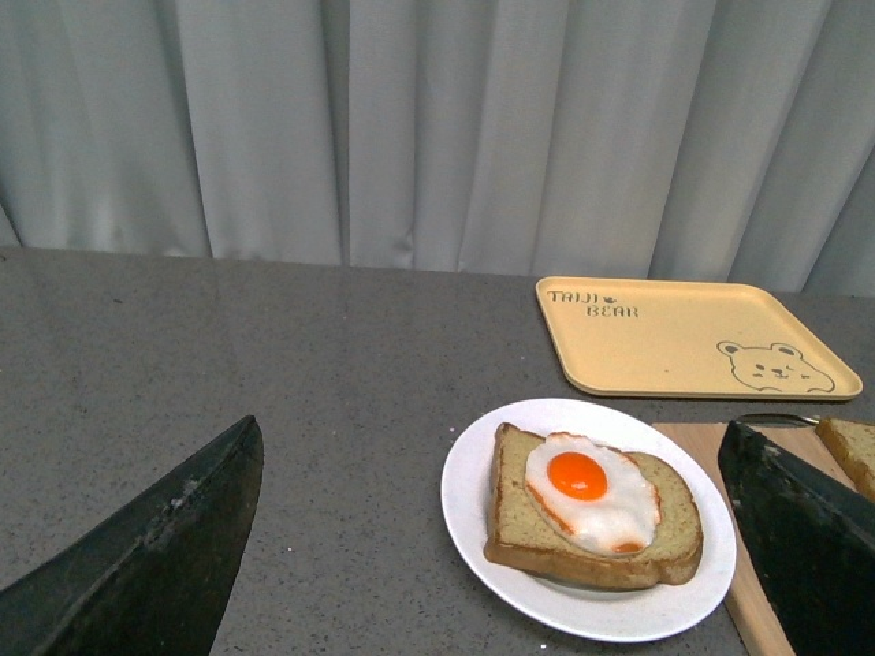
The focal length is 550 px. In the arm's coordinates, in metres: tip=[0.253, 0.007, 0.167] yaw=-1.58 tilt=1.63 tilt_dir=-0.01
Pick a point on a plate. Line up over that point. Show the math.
Plate: pixel (472, 506)
Where the gripper would land: below the picture
Gap right in the picture ≈ 0.023 m
Gap up in the picture ≈ 0.206 m
Picture right, in the arm's axes = (cos(yaw), sin(yaw)) = (cos(-1.58), sin(-1.58)) = (-0.009, -1.000)
Picture up, in the arm's axes = (-sin(yaw), cos(yaw)) = (1.000, -0.009)
Move = gap right × picture right + gap up × picture up = 0.023 × (-0.009, -1.000) + 0.206 × (1.000, -0.009) = (0.206, -0.025) m
Target = tip + move = (0.253, 0.007) + (0.206, -0.025) = (0.459, -0.018) m
Length of the move = √(0.206² + (-0.025)²) = 0.208 m
Already lined up (within 0.02 m)? 0.208 ≥ 0.02, so no
